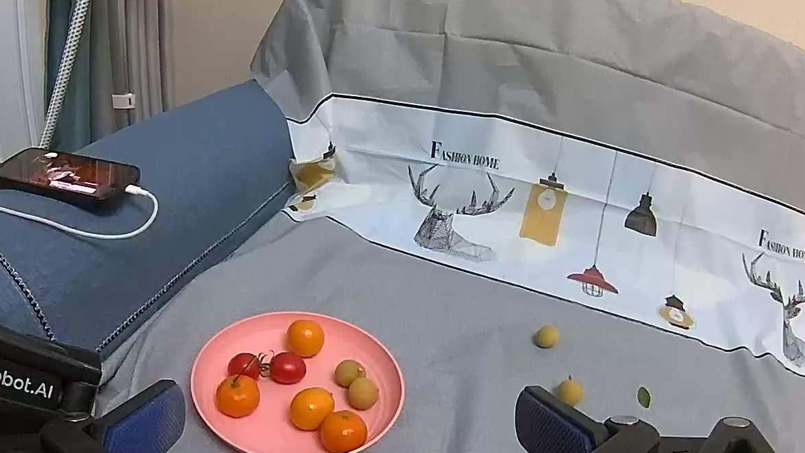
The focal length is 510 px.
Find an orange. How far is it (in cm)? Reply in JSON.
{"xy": [312, 406], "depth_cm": 43.4}
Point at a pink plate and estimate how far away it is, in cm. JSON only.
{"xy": [266, 434], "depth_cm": 43.5}
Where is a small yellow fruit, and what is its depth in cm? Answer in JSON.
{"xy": [547, 338], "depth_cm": 57.3}
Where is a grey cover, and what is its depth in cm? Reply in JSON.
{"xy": [656, 76], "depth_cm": 68.2}
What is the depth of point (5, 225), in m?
0.390
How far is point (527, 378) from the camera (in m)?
0.528
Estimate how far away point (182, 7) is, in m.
1.093
